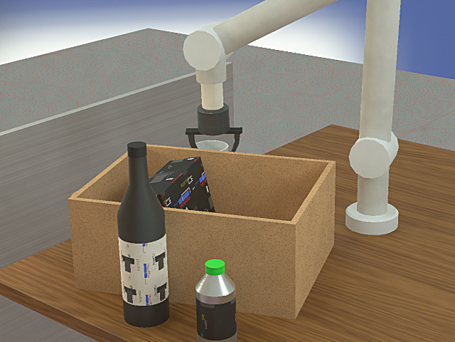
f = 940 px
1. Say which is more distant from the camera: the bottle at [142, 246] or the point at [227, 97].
point at [227, 97]
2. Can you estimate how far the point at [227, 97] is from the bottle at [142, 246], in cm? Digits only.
128
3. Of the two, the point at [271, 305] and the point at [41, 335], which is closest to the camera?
point at [271, 305]
